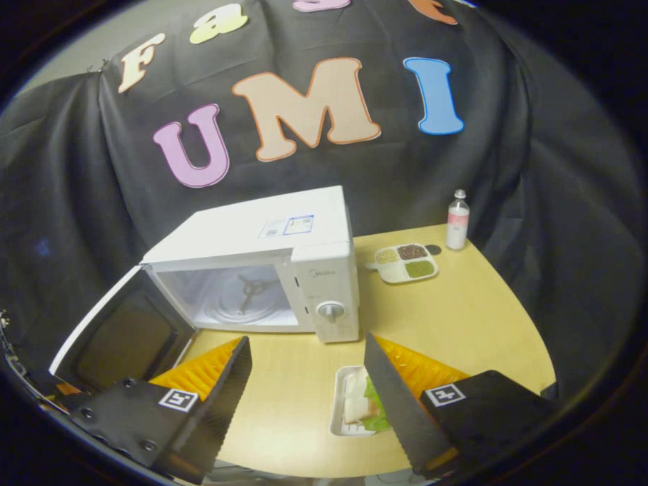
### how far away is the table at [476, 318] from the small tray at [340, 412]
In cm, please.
33.7 cm.

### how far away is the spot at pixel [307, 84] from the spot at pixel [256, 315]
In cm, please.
68.2 cm.

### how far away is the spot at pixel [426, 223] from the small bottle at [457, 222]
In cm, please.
17.9 cm.

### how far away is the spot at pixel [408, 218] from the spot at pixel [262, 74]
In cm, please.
67.6 cm.

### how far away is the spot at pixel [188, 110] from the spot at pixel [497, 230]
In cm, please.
118.7 cm.

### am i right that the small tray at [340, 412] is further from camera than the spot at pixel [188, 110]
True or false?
False.

